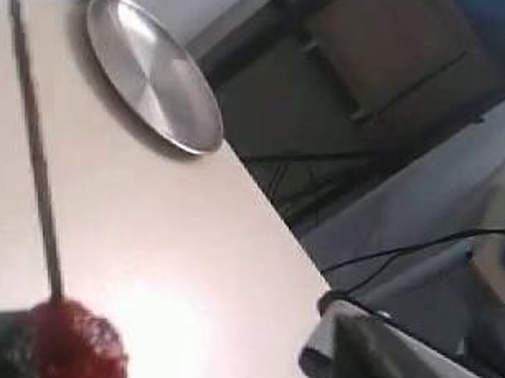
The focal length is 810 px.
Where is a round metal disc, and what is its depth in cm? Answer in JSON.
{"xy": [155, 75], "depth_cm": 87.8}
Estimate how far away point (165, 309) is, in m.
0.636
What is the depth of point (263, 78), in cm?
374.2
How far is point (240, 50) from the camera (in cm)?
278.9
